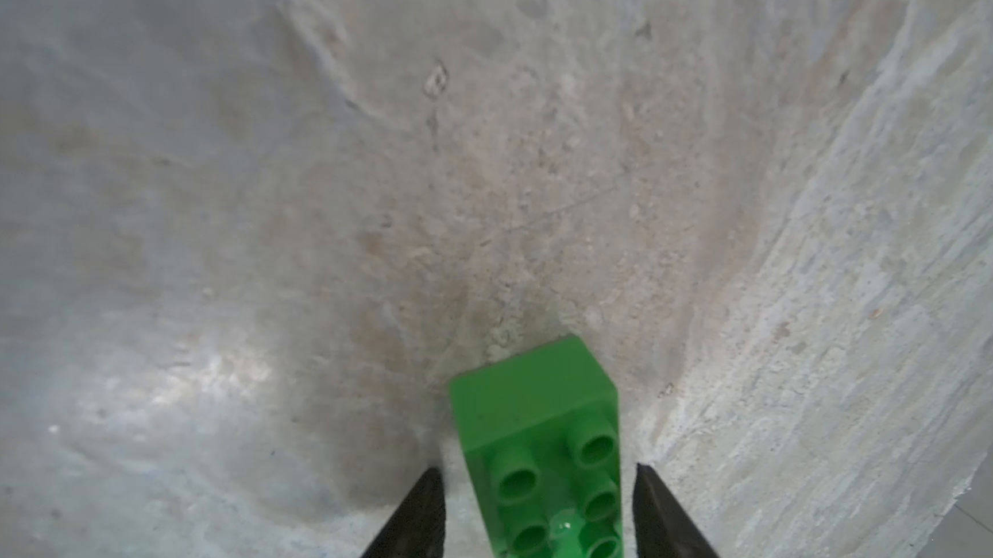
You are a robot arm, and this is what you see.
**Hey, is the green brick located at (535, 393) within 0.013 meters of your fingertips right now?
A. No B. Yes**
A

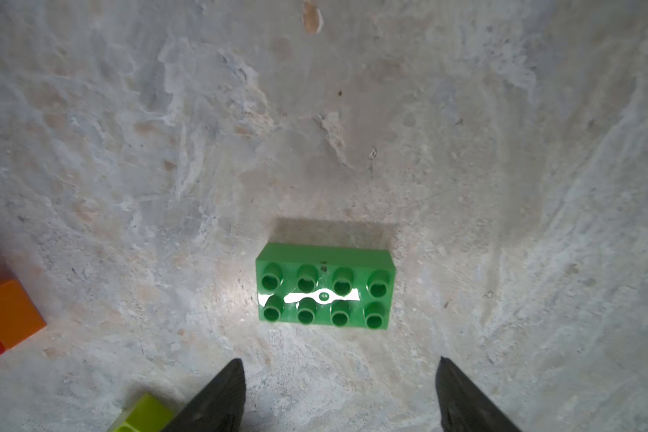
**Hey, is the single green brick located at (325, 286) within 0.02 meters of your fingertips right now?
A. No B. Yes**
A

